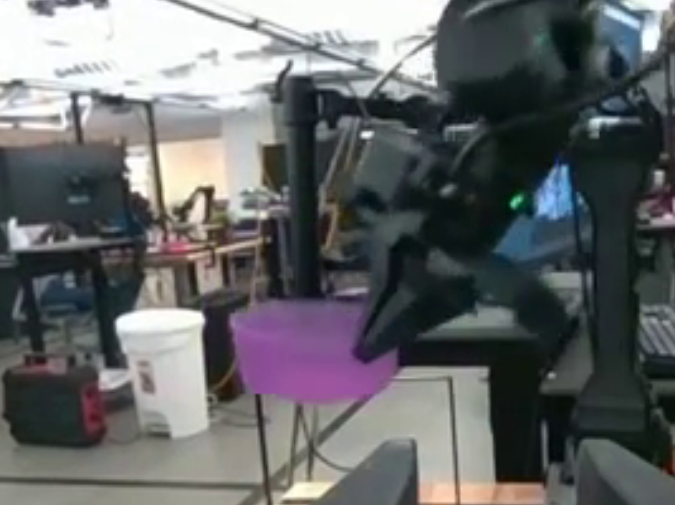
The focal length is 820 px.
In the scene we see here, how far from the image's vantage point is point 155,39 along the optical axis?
5501 mm

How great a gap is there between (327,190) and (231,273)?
409.2 centimetres

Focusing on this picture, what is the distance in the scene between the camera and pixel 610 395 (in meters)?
0.733

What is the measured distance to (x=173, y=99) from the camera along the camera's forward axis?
5.520 meters

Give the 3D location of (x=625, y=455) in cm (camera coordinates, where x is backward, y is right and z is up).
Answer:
(-9.5, 3.5, -2.5)

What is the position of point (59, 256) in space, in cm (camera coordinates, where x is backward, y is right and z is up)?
(-470.9, -151.4, -3.4)

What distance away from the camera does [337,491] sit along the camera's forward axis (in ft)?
0.279

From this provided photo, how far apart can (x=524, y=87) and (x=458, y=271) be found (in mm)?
112

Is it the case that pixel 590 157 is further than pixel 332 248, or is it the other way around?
pixel 332 248

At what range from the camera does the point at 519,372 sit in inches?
46.94

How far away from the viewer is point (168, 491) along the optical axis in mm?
3456

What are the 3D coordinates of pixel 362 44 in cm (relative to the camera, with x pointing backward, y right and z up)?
(-547.0, 18.4, 134.0)

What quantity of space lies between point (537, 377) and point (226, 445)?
118.41 inches

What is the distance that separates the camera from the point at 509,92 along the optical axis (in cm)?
45.3

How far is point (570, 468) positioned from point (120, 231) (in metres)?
4.226

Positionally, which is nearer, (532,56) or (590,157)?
(532,56)

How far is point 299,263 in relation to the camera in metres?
1.364

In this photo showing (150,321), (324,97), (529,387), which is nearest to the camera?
(529,387)

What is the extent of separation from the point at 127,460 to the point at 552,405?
3088 millimetres

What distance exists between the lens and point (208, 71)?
217.38 inches

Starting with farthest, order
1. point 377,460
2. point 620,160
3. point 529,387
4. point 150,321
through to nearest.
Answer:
point 150,321 > point 529,387 > point 620,160 > point 377,460

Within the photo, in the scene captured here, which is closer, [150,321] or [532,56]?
[532,56]
